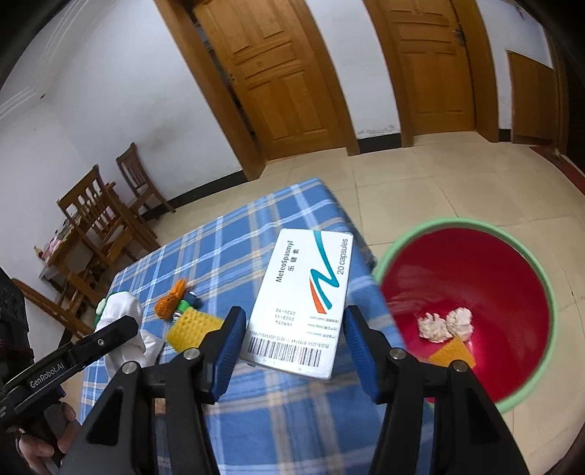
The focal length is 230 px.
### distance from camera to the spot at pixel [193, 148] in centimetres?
170

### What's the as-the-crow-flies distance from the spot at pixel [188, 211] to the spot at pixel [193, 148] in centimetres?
64

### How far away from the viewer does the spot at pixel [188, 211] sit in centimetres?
205

